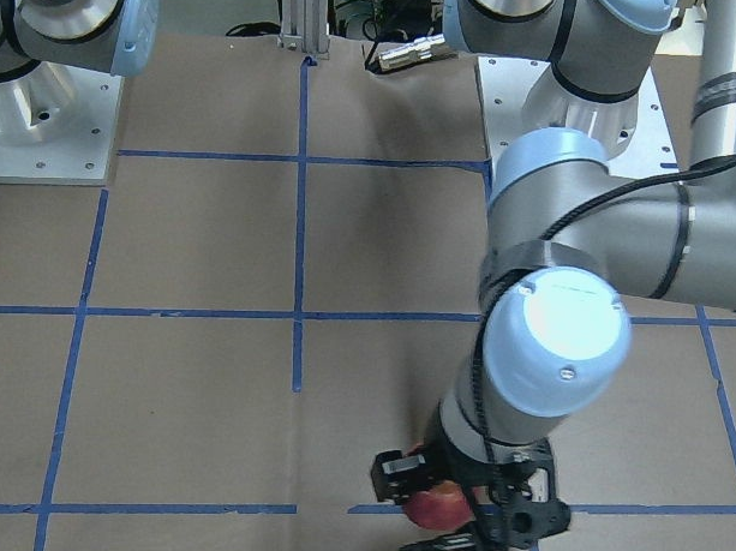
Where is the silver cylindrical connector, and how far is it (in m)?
(420, 49), 1.174 m
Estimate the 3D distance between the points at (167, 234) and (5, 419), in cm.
29.6
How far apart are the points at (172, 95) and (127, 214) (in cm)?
21.7
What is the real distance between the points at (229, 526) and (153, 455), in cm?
11.4
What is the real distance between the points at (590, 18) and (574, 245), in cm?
56.2
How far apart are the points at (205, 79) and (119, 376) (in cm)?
48.0
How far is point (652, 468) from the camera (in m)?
0.899
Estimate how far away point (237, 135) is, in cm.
110.9
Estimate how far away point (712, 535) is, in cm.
86.1
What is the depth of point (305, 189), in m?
1.064
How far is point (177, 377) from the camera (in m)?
0.925
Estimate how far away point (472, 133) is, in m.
1.133
